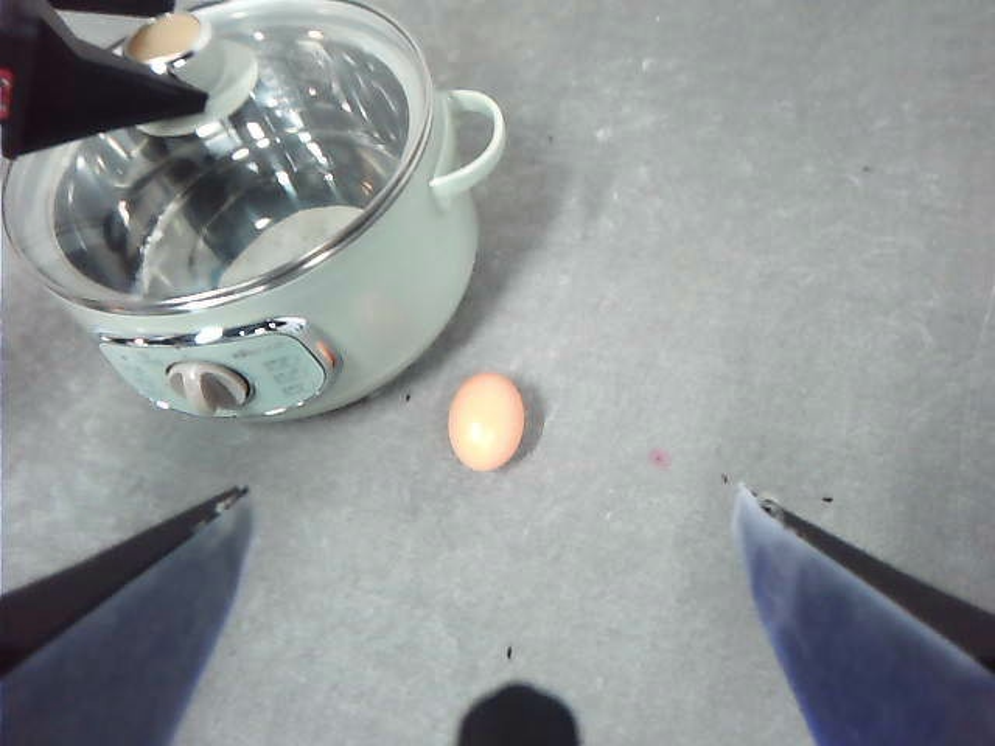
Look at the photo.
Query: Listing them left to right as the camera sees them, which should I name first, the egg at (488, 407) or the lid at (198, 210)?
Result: the lid
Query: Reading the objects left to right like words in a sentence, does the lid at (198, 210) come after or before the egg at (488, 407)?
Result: before
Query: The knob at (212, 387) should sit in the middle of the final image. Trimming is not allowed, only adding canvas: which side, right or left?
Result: left
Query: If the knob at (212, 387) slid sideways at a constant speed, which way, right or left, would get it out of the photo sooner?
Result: left
